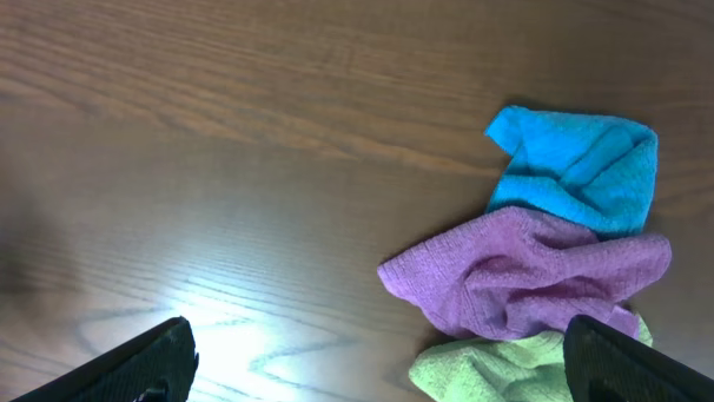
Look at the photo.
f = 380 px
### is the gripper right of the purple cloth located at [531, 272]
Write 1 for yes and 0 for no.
0

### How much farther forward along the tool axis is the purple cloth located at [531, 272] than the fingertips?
8.3 inches.

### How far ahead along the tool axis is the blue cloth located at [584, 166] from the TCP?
11.0 inches.

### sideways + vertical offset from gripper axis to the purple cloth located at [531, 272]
Right: 5.5 inches; down: 4.8 inches.

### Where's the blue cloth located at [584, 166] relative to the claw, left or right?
Right.

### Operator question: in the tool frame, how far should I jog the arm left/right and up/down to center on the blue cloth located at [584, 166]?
Right: 8.0 inches; down: 1.9 inches.

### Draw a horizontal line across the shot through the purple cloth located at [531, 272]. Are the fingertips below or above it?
Below.

